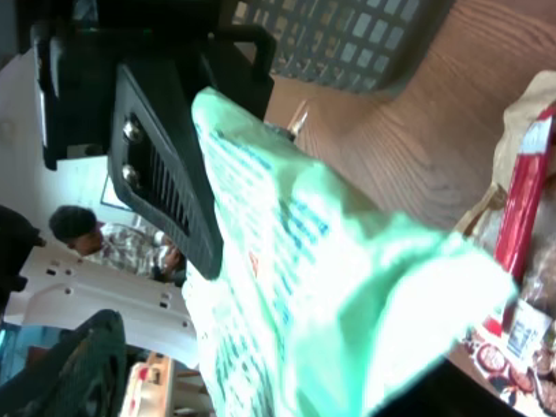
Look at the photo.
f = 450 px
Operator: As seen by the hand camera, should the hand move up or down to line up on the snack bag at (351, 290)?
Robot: Needs to go up.
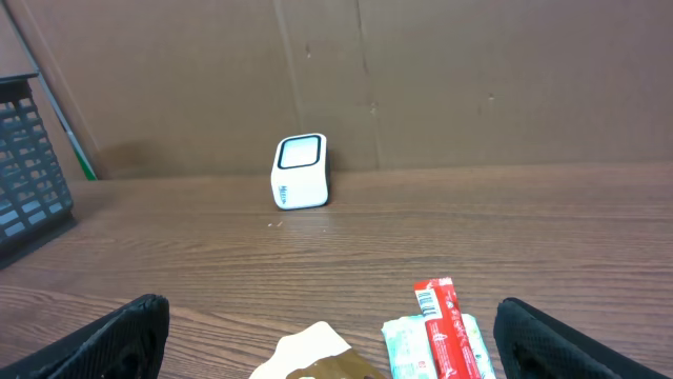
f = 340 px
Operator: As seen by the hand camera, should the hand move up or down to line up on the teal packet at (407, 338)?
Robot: Needs to go down.
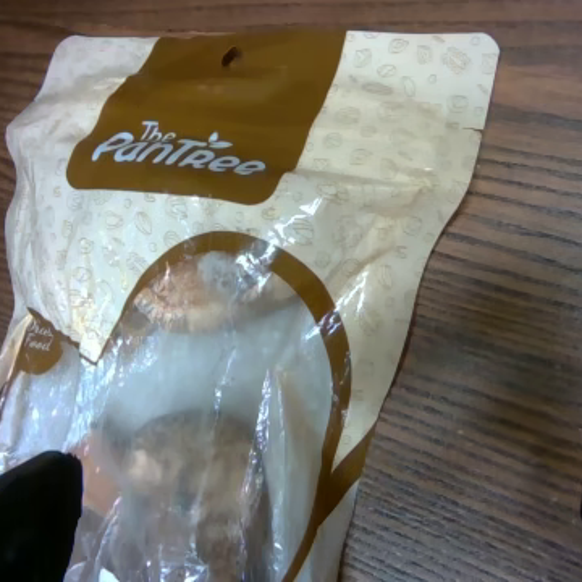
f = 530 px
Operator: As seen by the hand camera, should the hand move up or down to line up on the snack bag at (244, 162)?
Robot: Needs to go up.
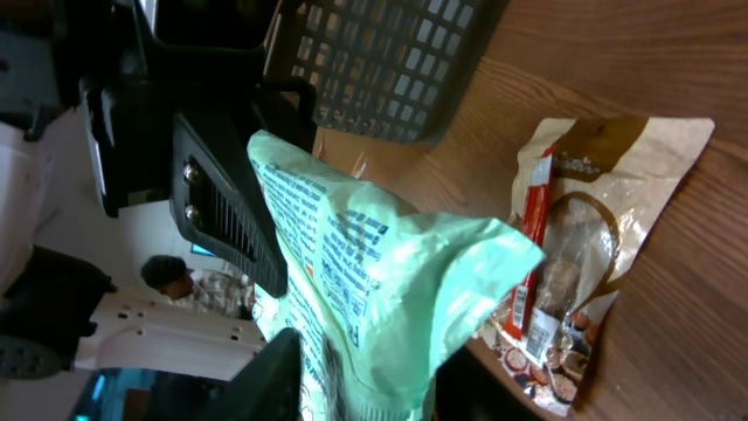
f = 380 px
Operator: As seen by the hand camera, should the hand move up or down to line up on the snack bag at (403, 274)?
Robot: Needs to go up.
